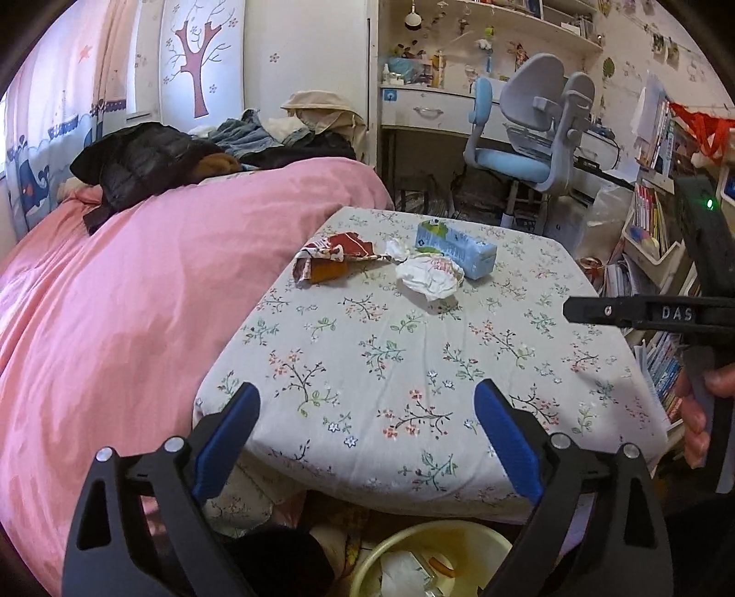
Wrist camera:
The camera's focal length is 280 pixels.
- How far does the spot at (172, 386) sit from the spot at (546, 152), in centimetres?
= 110.5
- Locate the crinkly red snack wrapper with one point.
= (333, 255)
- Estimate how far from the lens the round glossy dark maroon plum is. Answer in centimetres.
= not visible
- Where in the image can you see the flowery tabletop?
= (414, 368)
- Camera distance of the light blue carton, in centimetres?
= 37.9
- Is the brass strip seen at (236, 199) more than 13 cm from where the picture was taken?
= brass strip not visible
